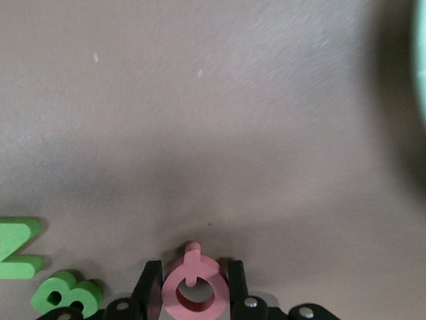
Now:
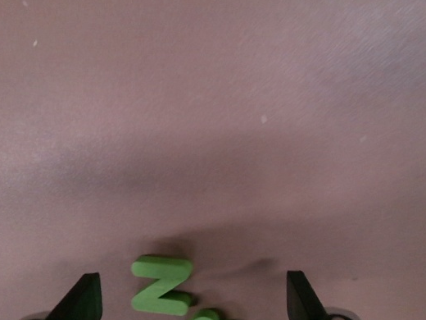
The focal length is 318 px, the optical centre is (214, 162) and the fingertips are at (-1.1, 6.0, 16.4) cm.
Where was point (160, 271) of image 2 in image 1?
out of view
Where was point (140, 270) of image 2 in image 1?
out of view
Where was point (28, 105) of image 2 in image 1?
out of view
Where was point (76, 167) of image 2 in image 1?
out of view
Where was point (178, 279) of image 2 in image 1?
[19, 239]
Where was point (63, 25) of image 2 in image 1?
out of view
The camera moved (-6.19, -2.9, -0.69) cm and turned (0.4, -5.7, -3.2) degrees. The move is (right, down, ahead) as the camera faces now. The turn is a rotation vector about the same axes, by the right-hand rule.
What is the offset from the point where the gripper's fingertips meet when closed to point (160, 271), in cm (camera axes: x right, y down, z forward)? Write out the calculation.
Same point in image 1: out of view, so can't triangulate
Estimated depth ≈ 17.0 cm
Right of the camera = (x - centre x) * depth / focal length = (160 - 214) * 17.0 / 318 = -2.9 cm
Down from the camera = (y - centre y) * depth / focal length = (271 - 162) * 17.0 / 318 = 5.8 cm
From the fingertips = (right, down, depth) - fingertips = (-2.9, 5.8, 17.0) - (-1.1, 6.0, 16.4) = (-1.8, -0.2, 0.6) cm
Between the fingers? maybe
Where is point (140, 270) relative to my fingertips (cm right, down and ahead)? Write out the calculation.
Same point in image 1: out of view, so can't triangulate
Estimated depth ≈ 17.1 cm
Right of the camera = (x - centre x) * depth / focal length = (140 - 214) * 17.1 / 318 = -4.0 cm
Down from the camera = (y - centre y) * depth / focal length = (270 - 162) * 17.1 / 318 = 5.8 cm
From the fingertips = (right, down, depth) - fingertips = (-4.0, 5.8, 17.1) - (-1.1, 6.0, 16.4) = (-2.9, -0.2, 0.7) cm
Between the fingers? maybe
